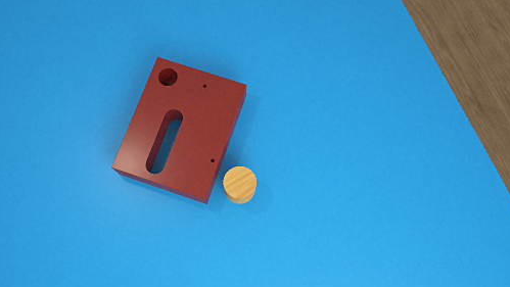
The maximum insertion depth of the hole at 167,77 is 0.029 m.
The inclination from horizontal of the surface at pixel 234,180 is 0 degrees.
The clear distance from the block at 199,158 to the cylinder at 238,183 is 0.014 m.
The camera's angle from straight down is 17 degrees.
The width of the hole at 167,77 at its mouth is 0.027 m.
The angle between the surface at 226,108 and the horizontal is 0 degrees.
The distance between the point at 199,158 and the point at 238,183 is 0.062 m.
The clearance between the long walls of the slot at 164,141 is 0.026 m.
